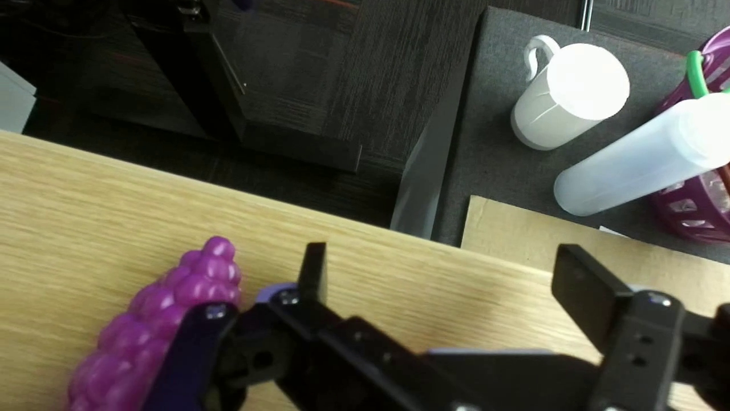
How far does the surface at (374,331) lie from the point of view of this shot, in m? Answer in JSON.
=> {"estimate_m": 0.094}
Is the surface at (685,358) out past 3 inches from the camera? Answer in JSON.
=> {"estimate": true}
